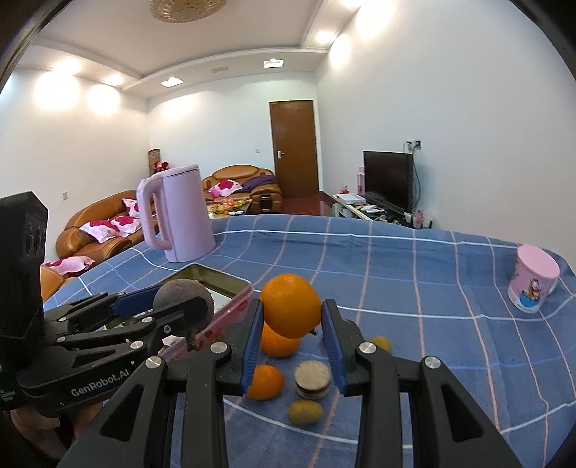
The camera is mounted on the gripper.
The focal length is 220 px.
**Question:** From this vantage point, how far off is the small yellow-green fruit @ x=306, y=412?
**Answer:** Roughly 0.148 meters.

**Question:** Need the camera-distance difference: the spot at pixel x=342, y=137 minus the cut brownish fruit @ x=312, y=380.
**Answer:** Roughly 2.693 meters farther from the camera.

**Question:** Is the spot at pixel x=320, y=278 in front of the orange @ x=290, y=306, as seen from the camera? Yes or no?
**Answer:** no

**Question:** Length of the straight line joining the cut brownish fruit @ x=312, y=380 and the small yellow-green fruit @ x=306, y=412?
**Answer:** 0.032 meters

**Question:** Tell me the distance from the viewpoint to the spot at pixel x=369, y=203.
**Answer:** 2.035 meters from the camera.

